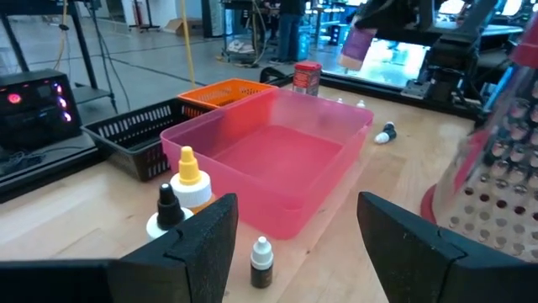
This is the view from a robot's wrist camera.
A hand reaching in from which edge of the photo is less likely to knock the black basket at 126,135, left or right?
right
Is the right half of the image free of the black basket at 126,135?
yes
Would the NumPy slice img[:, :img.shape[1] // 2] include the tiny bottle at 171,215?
yes
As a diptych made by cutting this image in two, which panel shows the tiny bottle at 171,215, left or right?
left
